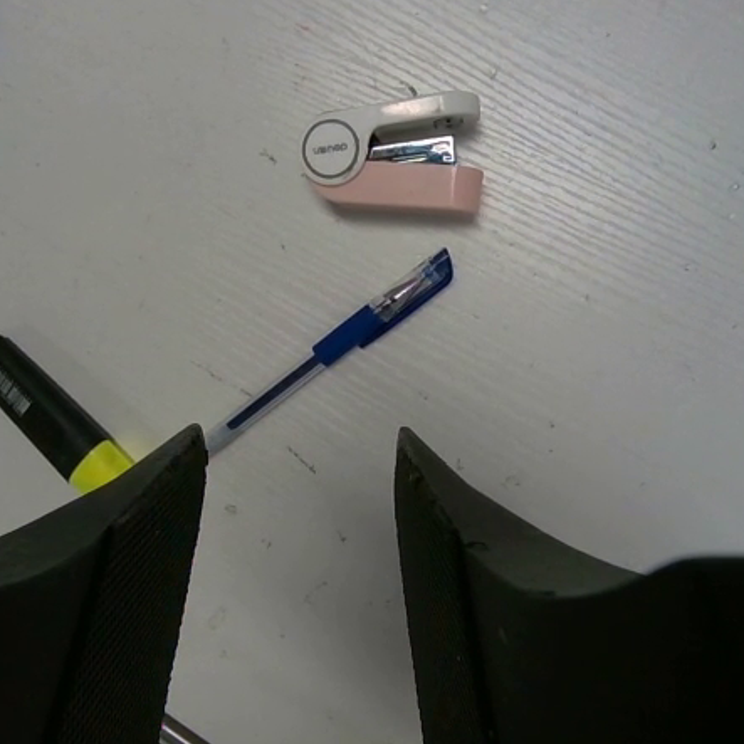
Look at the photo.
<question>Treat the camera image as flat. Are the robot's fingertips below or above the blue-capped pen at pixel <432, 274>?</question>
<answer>Below.</answer>
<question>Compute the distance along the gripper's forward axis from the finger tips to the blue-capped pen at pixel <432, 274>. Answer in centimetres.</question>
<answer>10.5</answer>
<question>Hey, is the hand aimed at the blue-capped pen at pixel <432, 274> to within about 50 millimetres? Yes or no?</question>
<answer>No.</answer>
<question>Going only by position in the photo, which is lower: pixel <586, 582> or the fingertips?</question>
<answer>Pixel <586, 582>.</answer>
